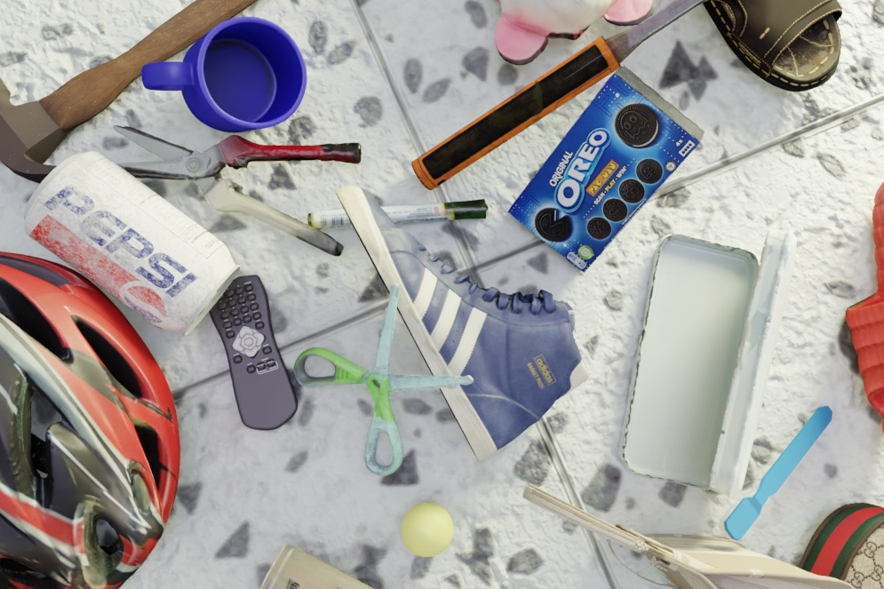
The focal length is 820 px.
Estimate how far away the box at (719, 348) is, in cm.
65.4
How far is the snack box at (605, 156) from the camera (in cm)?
63.2
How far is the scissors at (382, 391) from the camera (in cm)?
60.1
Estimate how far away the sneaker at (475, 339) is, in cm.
62.1
